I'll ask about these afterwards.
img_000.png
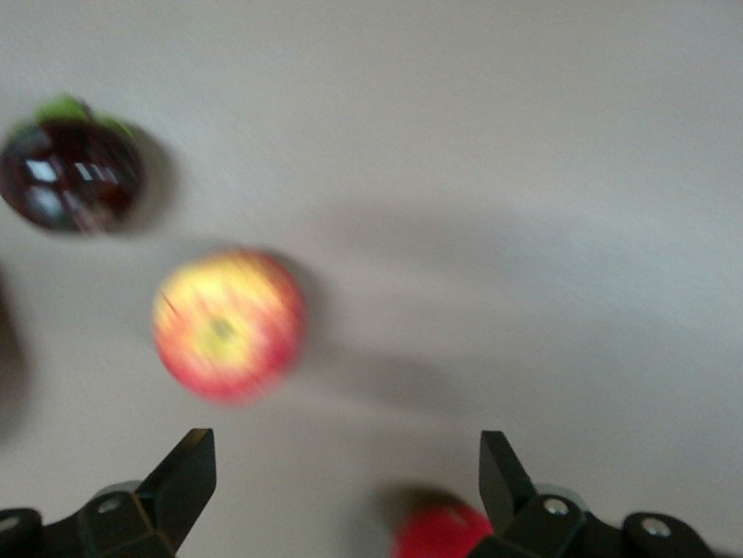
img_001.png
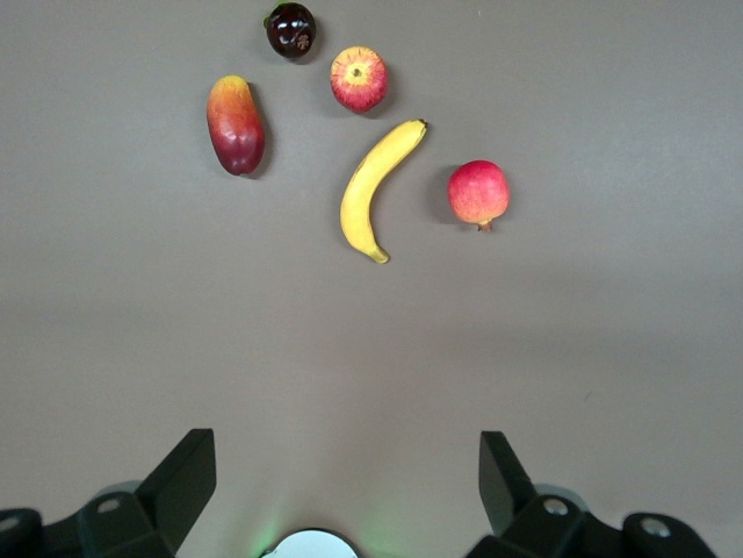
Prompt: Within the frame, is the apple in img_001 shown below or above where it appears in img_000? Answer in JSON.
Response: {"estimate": "above"}

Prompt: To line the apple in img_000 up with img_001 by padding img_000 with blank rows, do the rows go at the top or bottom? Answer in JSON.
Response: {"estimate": "bottom"}

